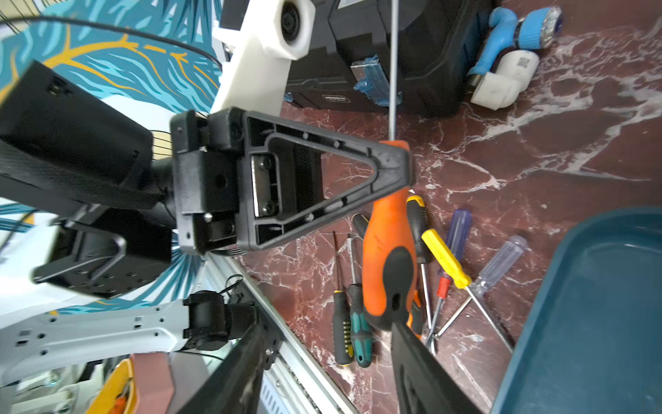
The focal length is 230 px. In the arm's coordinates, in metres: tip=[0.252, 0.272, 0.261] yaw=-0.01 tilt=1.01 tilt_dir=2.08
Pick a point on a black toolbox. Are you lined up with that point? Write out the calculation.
Black toolbox: pixel (442, 26)
Where the gripper would land if it went straight down: (455, 313)
Gap right in the image ≈ 0.058 m, after correcting for the viewing angle (in raw pixels, the point is left of the landing spot)
Gap up in the image ≈ 0.252 m
Image right, in the arm's axes = (cos(yaw), sin(yaw)) = (cos(-0.01), sin(-0.01)) = (1.000, -0.010)
Image up, in the arm's axes = (-sin(yaw), cos(yaw)) = (0.010, 1.000)
Move = gap right * image right + gap up * image up = 0.058 * (1.000, -0.010) + 0.252 * (0.010, 1.000) = (0.061, 0.251) m
Target = tip + move = (0.252, 0.272) + (0.061, 0.251) = (0.313, 0.523) m
Length of the move = sqrt(0.061^2 + 0.251^2) = 0.258 m
Lined up (within 0.02 m)? 0.258 >= 0.02, so no
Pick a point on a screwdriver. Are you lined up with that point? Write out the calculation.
Screwdriver: pixel (362, 332)
Where the gripper would land if it went straight down: (455, 313)
Gap right in the image ≈ -0.117 m
Gap up in the image ≈ -0.026 m
Image right, in the arm's axes = (cos(yaw), sin(yaw)) = (cos(-0.01), sin(-0.01)) = (1.000, -0.010)
Image up, in the arm's axes = (-sin(yaw), cos(yaw)) = (0.010, 1.000)
Move = gap right * image right + gap up * image up = -0.117 * (1.000, -0.010) + (-0.026) * (0.010, 1.000) = (-0.117, -0.025) m
Target = tip + move = (0.252, 0.272) + (-0.117, -0.025) = (0.135, 0.247) m
Length of the move = sqrt((-0.117)^2 + (-0.025)^2) = 0.120 m
Lined up (within 0.02 m)? 0.120 >= 0.02, so no
